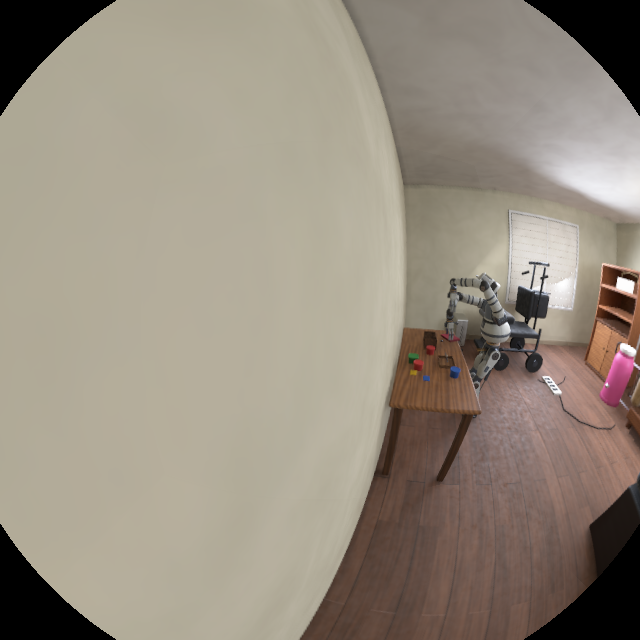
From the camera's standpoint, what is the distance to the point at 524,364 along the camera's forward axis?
245.8 centimetres

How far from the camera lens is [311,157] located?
0.19 meters

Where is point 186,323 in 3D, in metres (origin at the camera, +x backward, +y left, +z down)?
(-0.092, 0.061, 0.002)

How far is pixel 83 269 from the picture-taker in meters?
0.04

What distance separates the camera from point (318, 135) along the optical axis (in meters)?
0.20

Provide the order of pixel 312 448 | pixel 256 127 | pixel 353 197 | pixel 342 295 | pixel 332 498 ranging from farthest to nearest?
pixel 332 498, pixel 353 197, pixel 342 295, pixel 312 448, pixel 256 127

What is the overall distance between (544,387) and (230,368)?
3555 millimetres

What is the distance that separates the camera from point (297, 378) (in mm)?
198

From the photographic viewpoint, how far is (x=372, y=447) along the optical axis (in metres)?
0.93

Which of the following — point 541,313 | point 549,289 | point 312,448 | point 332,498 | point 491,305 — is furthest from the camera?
point 549,289

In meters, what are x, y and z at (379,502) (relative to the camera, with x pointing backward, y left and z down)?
(-1.172, -0.405, 1.243)

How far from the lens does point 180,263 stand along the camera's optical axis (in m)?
0.09

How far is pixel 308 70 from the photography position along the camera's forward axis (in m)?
0.15

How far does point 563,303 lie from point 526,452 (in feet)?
11.12

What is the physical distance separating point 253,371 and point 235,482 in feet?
0.26

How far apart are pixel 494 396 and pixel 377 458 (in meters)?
1.70

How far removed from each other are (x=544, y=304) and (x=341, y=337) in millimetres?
3800

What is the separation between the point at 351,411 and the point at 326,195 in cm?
37.1

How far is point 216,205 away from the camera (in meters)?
0.10

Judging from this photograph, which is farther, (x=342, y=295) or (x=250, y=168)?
(x=342, y=295)

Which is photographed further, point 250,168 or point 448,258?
point 448,258

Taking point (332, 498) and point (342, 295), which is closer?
point (342, 295)

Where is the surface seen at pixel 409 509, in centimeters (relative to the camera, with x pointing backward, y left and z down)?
(-107.1, -59.7, 126.4)
